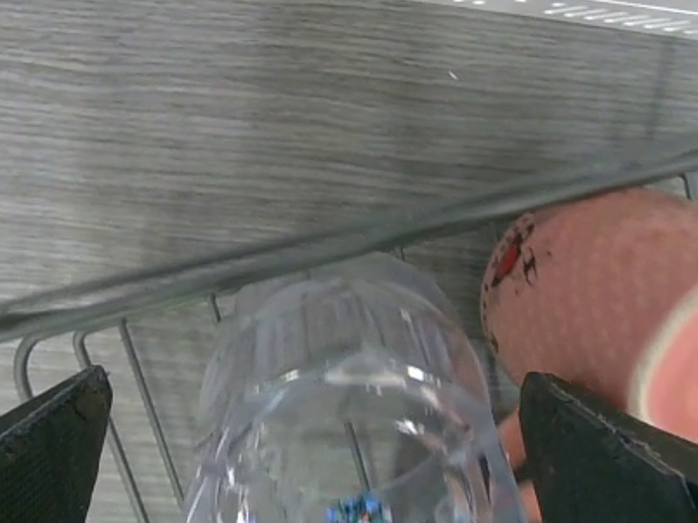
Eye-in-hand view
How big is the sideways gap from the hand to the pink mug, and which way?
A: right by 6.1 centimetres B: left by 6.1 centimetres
A
